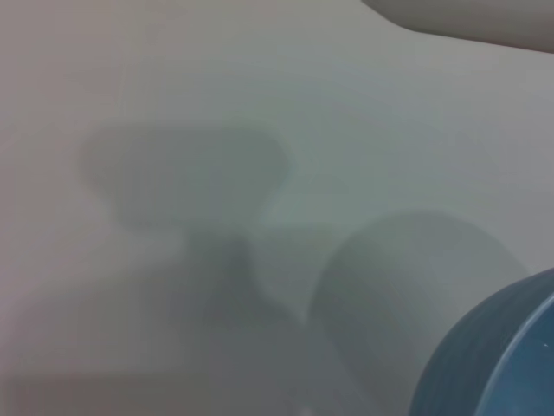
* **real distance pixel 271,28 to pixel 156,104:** 3.5 in
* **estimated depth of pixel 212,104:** 11.5 in
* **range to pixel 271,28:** 12.6 in
